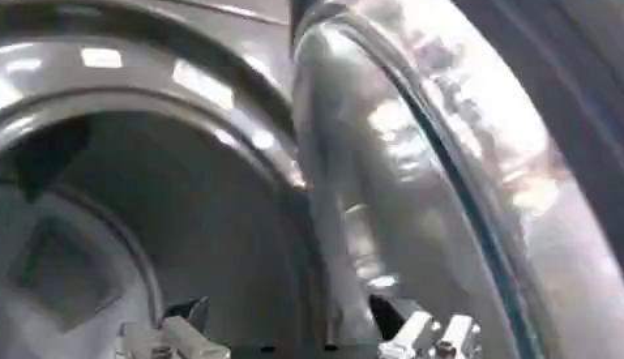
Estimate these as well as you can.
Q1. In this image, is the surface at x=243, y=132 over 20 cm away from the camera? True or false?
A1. true

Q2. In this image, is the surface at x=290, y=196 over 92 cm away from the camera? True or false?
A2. false

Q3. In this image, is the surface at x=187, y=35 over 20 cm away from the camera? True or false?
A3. true

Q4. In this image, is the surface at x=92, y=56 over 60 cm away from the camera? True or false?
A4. false

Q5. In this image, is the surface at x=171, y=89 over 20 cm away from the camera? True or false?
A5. true

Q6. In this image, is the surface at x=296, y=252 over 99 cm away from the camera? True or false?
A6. false

